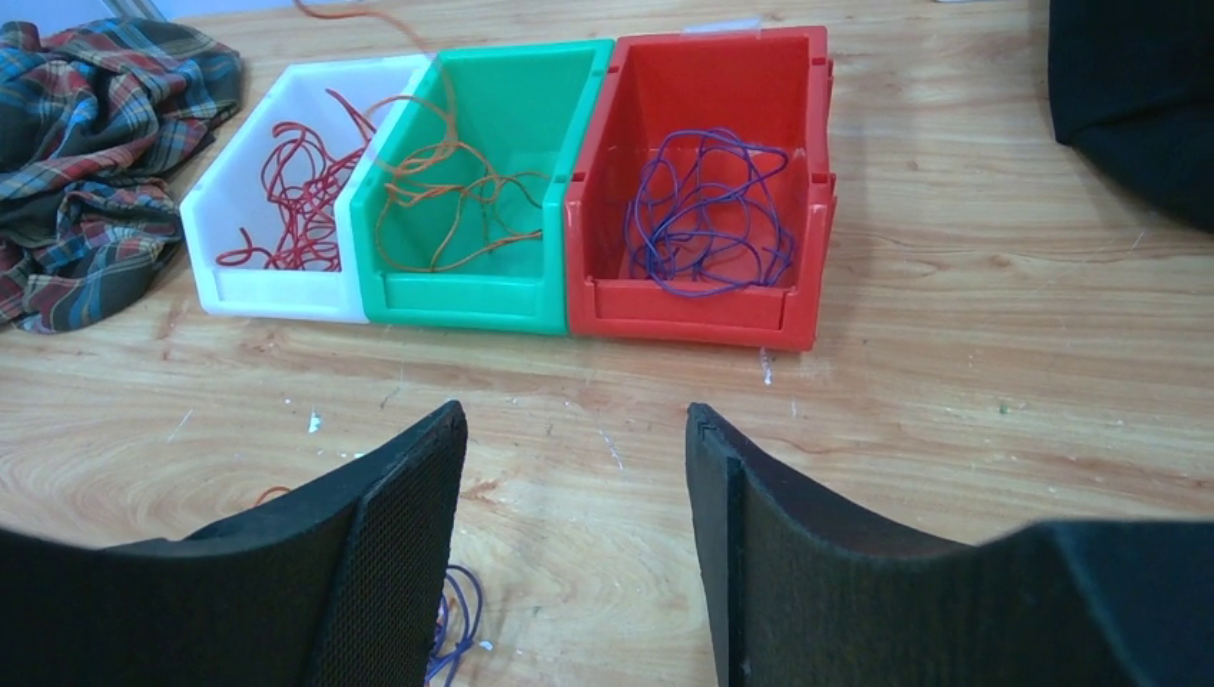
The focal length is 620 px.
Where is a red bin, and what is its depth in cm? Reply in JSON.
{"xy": [687, 308], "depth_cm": 29.5}
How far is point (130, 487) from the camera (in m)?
0.353
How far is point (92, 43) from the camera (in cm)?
55.0
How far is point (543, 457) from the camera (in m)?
0.310
